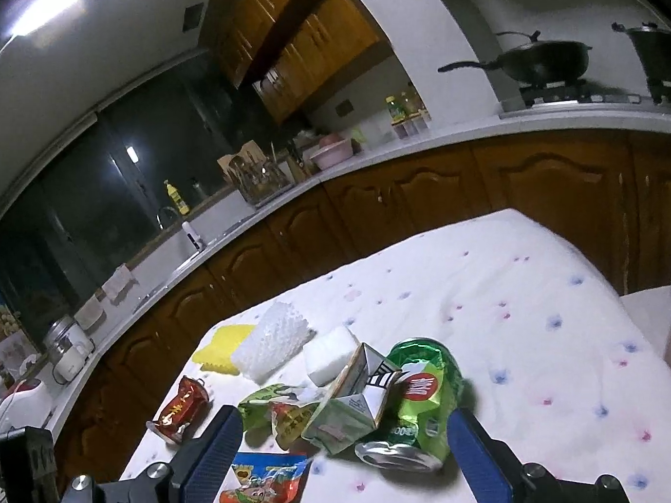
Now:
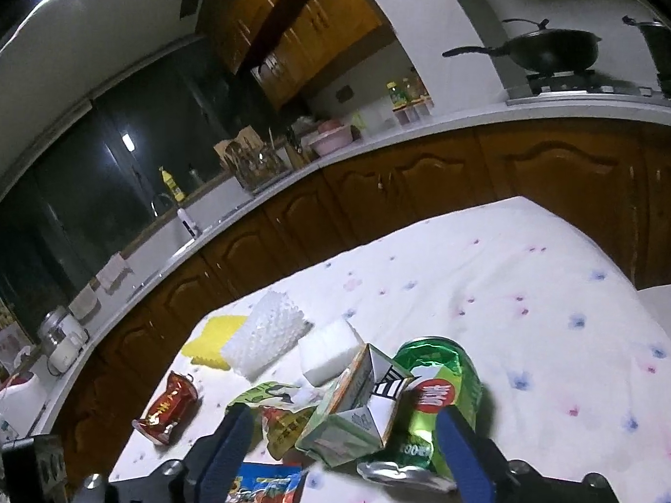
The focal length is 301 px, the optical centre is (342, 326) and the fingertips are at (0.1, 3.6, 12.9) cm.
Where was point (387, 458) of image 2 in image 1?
[380, 438]
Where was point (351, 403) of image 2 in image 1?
[348, 391]
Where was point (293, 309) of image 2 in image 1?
[298, 318]
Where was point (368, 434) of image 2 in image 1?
[363, 415]
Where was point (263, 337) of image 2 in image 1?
[271, 344]
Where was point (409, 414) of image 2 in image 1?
[398, 402]
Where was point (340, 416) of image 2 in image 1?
[339, 400]
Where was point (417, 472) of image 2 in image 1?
[405, 448]
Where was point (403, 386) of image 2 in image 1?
[393, 378]
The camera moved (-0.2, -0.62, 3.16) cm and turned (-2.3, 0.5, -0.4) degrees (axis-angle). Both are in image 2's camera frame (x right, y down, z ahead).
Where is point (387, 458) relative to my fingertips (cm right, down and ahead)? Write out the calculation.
Same point in image 1: (380, 438)
Lens distortion: too large to triangulate
Depth ≈ 13.9 cm
Right of the camera ≈ 2.3 cm
Down from the camera ≈ 6.6 cm
Offset = (right, down, depth) - fingertips = (2.3, 6.6, 13.9) - (0.1, 3.6, 12.9) = (2.2, 3.0, 1.0) cm
Would the fingertips close on that exact spot? no
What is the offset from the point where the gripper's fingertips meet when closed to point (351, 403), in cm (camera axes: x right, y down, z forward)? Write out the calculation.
Same point in image 1: (348, 391)
Lens distortion: small
With the camera's turn undone = (348, 391) rotated by (2.3, -0.5, 0.4) degrees = (345, 378)
Disparity in y = 378 - 403 = -25 px
Pixels from centre = 378 - 326 = 52 px
Depth = (focal length * move down - pixels from centre * move ahead) / disparity = (301 * (-0.62) - 52 * 3.16) / (-25) = (-186.62 - 164.32) / (-25) = -350.94 / (-25) = 14.0 cm
Right of the camera = (x - centre x) * depth / focal length = (351 - 342) * 14.0 / 301 = 0.4 cm
Down from the camera = (y - centre y) * depth / focal length = (403 - 326) * 14.0 / 301 = 3.6 cm
Offset = (right, down, depth) - fingertips = (0.4, 3.6, 14.0) - (0.1, 3.6, 12.9) = (0.3, 0.0, 1.1) cm
Would the fingertips close on that exact spot? maybe
